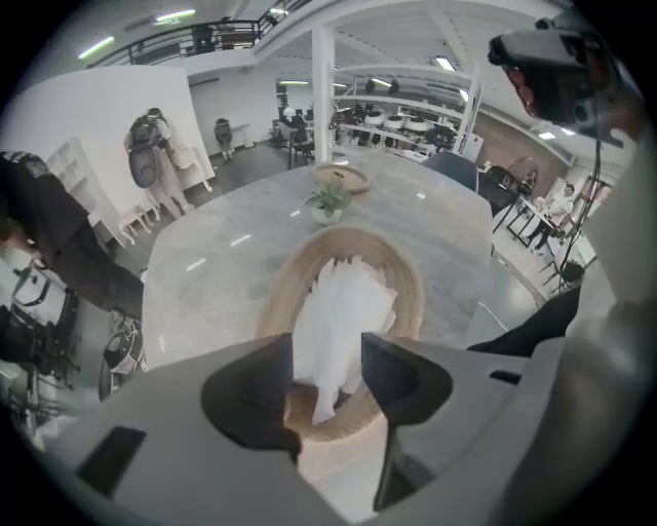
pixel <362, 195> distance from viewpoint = 46.9 cm
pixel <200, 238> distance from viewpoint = 33.9 cm
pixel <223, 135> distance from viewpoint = 289.9 cm
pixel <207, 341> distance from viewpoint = 19.8 cm
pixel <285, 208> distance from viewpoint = 41.3 cm
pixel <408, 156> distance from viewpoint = 219.5 cm
